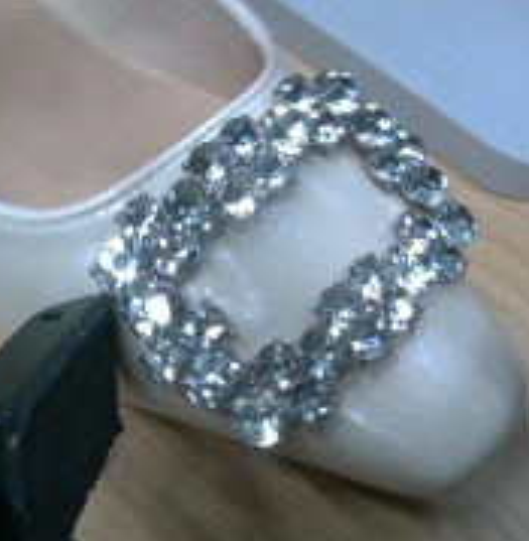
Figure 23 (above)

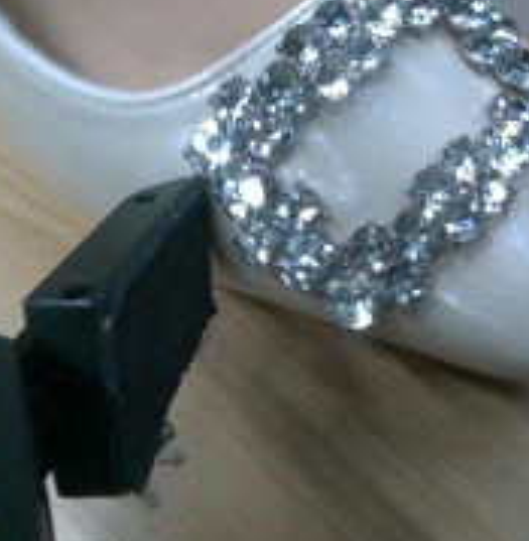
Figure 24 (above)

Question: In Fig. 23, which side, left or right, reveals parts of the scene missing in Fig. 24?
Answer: right

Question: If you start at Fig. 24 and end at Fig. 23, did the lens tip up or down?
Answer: up

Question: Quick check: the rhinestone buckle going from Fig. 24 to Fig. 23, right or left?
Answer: left

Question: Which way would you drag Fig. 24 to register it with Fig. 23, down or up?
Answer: down

